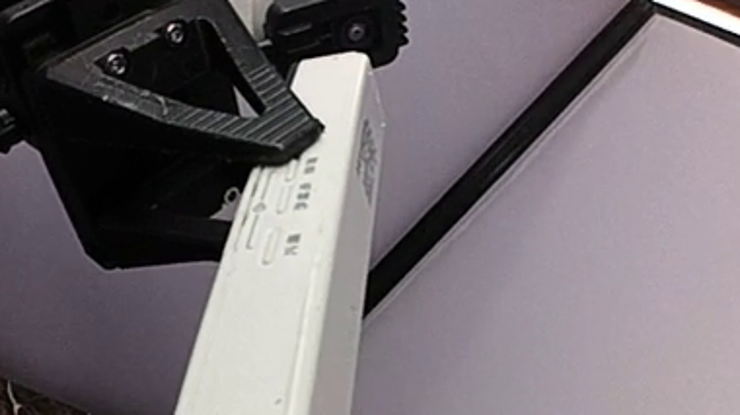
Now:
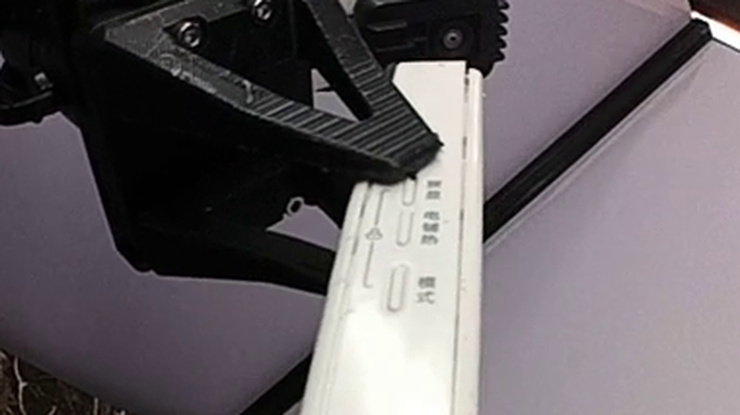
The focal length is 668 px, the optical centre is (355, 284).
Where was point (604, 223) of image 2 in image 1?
[562, 200]
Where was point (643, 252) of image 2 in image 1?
[601, 225]
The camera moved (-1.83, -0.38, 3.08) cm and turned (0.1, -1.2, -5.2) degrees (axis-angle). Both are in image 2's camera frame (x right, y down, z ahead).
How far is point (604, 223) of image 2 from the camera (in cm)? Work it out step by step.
Same point in image 1: (562, 200)
Lens distortion: too large to triangulate
Depth by eye ≈ 79.7 cm
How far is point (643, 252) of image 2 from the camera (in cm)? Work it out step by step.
Same point in image 1: (601, 225)
Lens distortion: too large to triangulate
Depth by eye ≈ 74.3 cm
